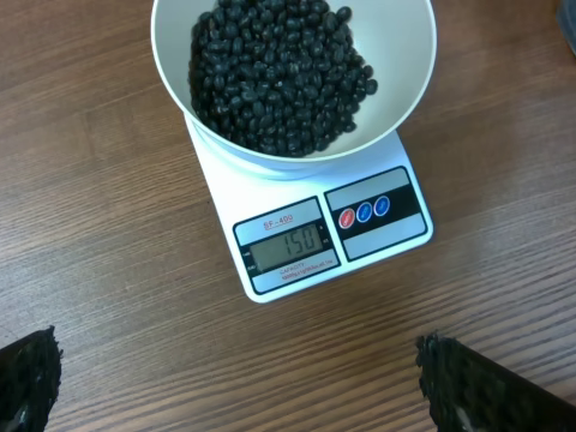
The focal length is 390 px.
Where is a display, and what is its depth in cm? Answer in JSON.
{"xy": [276, 251], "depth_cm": 28.8}
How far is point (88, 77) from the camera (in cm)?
32.9
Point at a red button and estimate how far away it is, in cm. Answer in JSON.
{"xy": [348, 215], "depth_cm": 29.3}
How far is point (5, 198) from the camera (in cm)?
30.9
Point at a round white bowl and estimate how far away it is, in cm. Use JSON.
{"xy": [390, 23], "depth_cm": 26.2}
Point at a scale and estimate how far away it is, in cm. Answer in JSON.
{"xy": [322, 220], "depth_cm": 29.2}
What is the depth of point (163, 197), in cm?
31.2
